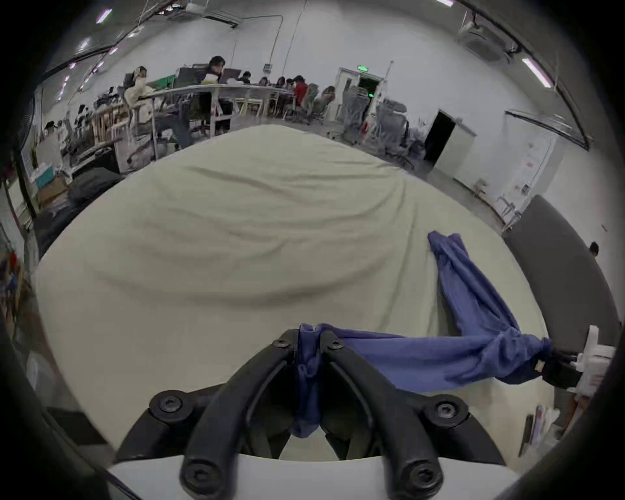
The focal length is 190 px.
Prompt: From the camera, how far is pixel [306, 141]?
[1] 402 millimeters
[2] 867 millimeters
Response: [2]

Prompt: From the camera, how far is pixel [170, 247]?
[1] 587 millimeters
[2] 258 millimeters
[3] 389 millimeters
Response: [2]

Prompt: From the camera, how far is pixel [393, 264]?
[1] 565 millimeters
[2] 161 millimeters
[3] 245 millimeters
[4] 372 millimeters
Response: [4]

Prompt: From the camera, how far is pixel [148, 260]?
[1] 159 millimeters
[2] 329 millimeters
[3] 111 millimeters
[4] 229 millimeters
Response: [4]

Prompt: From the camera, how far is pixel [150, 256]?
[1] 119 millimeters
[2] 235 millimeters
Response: [2]

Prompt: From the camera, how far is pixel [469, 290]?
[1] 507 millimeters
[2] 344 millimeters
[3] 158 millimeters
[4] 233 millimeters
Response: [2]

